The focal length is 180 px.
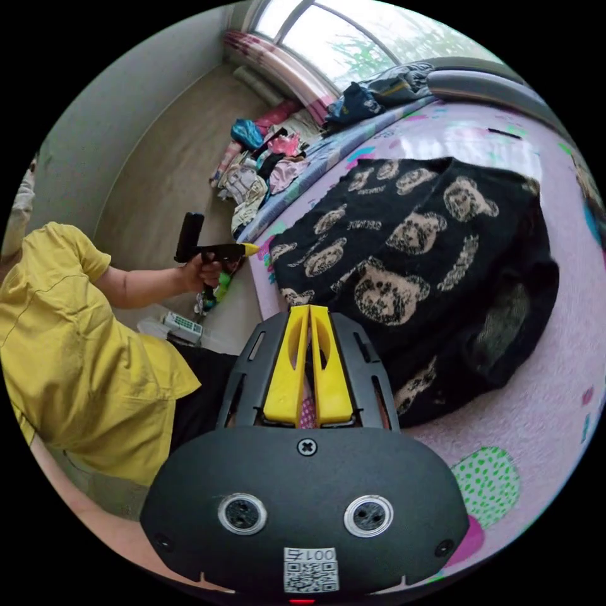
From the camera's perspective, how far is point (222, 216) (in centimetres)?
237.0

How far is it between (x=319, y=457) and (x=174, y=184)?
3181 mm

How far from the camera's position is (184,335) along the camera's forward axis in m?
2.653

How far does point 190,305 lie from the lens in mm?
3078

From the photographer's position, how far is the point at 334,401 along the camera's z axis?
6.3cm

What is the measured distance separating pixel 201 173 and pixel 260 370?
302.7cm

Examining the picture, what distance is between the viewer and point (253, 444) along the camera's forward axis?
0.044 m

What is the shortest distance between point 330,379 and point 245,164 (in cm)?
208.0

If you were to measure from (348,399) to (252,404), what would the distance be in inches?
1.48

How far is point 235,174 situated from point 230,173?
5.06 inches

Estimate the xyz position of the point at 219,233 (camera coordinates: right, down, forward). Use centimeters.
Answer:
(-134.8, -119.9, 252.7)

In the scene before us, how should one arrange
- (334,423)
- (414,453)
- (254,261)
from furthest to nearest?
(254,261) > (334,423) > (414,453)

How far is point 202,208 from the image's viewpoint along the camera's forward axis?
2179 mm

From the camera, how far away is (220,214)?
7.679 feet

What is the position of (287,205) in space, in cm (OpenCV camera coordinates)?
(-7.7, -47.5, 73.9)

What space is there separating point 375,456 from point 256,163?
2103 millimetres

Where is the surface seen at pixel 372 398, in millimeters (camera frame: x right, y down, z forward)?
(27, 35, 62)

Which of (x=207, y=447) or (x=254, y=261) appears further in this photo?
(x=254, y=261)

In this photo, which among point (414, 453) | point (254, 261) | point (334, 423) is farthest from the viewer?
point (254, 261)

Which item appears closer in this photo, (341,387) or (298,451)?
(298,451)

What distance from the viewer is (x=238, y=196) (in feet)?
4.967

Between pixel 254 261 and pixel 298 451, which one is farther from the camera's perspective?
pixel 254 261

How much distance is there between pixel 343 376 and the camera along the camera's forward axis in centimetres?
7.3
